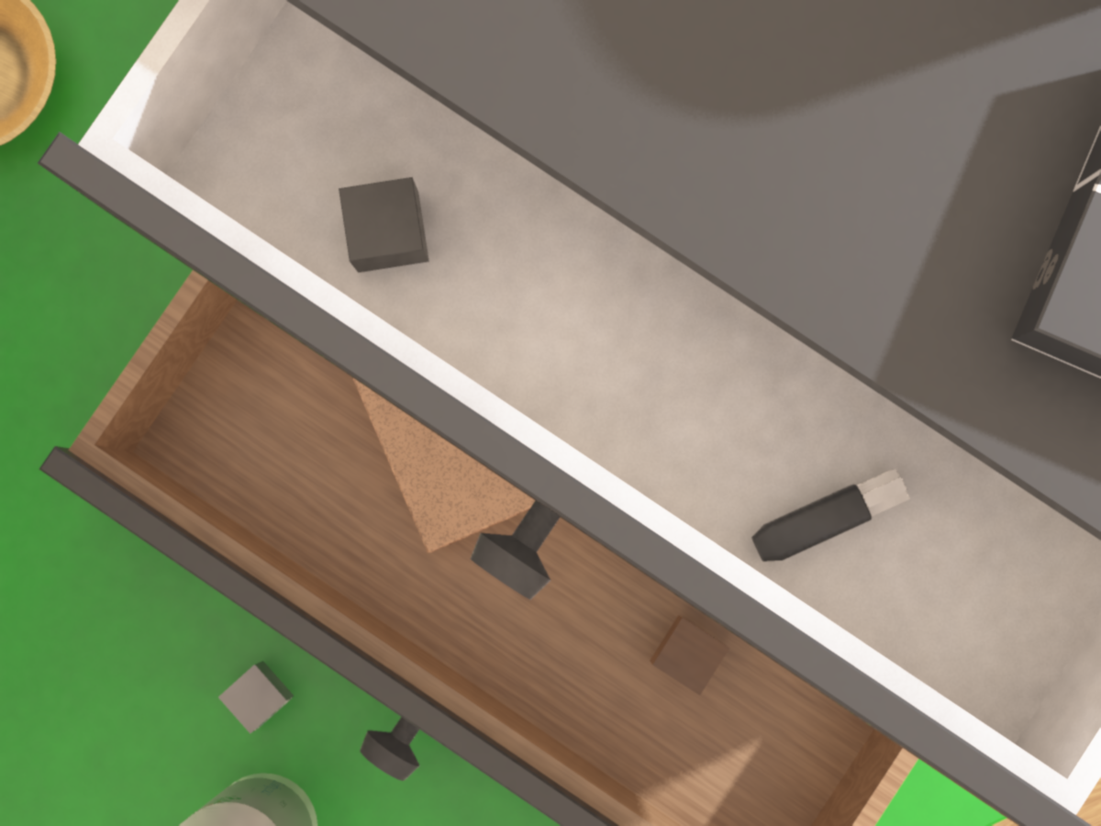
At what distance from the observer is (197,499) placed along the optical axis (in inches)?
30.42

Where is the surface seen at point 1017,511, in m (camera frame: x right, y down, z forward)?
(0.165, 0.035, 0.588)

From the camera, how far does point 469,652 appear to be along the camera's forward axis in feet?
2.56

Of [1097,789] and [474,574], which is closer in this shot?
[474,574]

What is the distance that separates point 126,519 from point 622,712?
0.803ft

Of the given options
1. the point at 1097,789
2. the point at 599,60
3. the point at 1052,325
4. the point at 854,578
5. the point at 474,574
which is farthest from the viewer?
the point at 1097,789

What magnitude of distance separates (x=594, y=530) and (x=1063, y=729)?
174mm

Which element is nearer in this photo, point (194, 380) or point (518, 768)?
point (518, 768)

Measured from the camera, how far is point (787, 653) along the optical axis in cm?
50.4

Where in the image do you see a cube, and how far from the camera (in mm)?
(689, 654), 755 mm

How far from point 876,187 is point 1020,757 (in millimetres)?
182

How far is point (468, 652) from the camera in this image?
78.1 cm

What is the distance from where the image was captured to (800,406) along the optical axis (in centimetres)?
59.1

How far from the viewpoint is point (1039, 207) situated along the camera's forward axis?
499 mm

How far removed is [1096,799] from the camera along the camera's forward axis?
4.994 feet

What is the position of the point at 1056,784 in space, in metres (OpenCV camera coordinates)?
(0.157, 0.115, 0.516)

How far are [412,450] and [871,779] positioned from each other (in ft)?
0.82

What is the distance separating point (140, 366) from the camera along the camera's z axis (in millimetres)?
725
